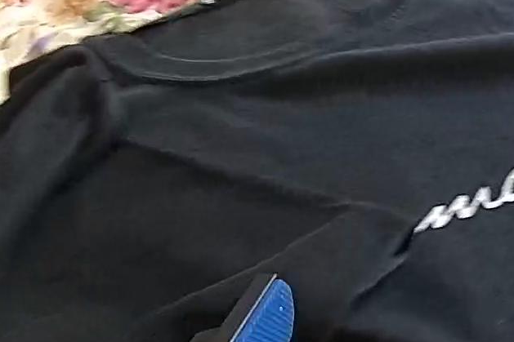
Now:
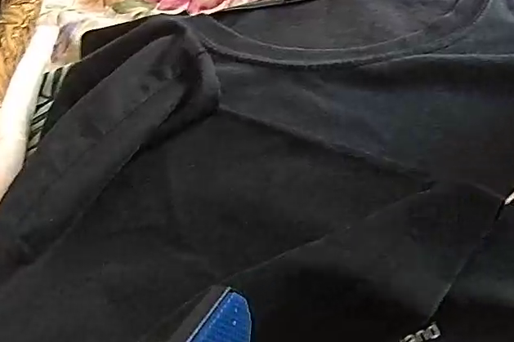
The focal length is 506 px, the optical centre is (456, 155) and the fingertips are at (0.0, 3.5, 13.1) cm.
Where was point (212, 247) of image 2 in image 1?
[117, 298]
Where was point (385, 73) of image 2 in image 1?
[303, 78]
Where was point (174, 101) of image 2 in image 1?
[79, 138]
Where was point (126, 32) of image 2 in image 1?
[38, 66]
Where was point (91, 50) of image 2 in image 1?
[13, 86]
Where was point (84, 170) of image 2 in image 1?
out of view
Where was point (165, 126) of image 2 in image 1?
[72, 166]
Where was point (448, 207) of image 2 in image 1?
[352, 238]
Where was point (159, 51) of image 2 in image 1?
[64, 85]
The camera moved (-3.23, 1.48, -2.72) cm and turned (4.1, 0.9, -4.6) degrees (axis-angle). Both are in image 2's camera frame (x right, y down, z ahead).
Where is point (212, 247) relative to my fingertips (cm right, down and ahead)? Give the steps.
In image 1: (117, 298)
Lens distortion: too large to triangulate
Depth ~ 15.3 cm
Right of the camera ~ -8.2 cm
Down from the camera ~ 3.1 cm
Offset = (right, down, depth) - fingertips = (-8.2, 3.1, 15.3) - (0.0, 3.5, 13.1) = (-8.2, -0.4, 2.2) cm
Would closing now pinch that exact spot? no
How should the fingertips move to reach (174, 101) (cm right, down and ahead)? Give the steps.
In image 1: (79, 138)
Lens distortion: too large to triangulate
Depth ~ 18.4 cm
Right of the camera ~ -11.6 cm
Down from the camera ~ -2.2 cm
Offset = (right, down, depth) - fingertips = (-11.6, -2.2, 18.4) - (0.0, 3.5, 13.1) = (-11.6, -5.7, 5.3) cm
Would closing now pinch that exact spot? no
